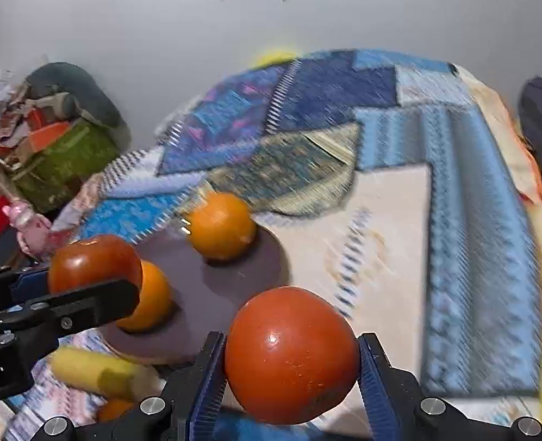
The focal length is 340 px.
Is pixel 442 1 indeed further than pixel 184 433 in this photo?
Yes

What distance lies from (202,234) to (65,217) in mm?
992

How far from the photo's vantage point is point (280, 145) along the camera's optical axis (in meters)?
0.499

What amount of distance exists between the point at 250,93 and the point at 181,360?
503 mm

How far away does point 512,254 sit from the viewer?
7.67 inches

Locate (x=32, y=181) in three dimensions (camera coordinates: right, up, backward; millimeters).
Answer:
(-1196, 233, -1379)

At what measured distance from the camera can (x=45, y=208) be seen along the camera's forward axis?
149.3 centimetres

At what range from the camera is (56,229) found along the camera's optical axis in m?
0.969

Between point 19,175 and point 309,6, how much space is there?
1556 mm

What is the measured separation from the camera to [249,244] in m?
0.339

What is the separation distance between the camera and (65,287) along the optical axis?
13.2cm

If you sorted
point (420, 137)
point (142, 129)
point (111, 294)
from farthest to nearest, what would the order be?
point (142, 129), point (420, 137), point (111, 294)

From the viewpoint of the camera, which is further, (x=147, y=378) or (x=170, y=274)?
(x=170, y=274)

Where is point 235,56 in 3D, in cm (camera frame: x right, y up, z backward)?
(-16.0, 72.0, -134.6)

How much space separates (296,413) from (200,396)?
0.030m

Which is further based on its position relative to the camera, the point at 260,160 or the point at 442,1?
the point at 442,1

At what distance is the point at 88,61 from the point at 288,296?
1.853 metres

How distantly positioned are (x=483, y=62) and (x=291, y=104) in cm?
112.6

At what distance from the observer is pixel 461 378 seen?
167mm

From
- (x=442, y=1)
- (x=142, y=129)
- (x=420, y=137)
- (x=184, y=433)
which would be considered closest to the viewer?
(x=184, y=433)

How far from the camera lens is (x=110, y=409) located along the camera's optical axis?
0.647 feet

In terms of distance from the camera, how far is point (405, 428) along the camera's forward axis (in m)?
0.062

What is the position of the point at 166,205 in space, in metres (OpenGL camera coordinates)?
(-0.163, 0.026, -0.510)
